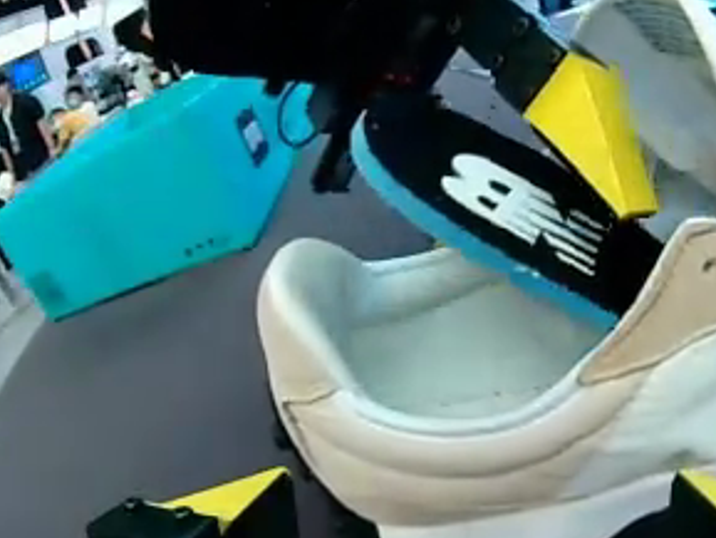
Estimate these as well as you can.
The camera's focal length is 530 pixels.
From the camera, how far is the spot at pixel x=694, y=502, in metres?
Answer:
about 0.083m
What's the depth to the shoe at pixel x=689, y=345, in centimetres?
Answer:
about 10.0cm
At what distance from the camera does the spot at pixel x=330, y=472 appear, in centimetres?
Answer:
about 13.8cm
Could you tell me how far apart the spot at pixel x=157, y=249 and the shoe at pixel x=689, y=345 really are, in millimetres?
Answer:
about 463mm
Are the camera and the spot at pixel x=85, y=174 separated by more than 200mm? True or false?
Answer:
true
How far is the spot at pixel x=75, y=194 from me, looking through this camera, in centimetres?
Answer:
about 44.7cm
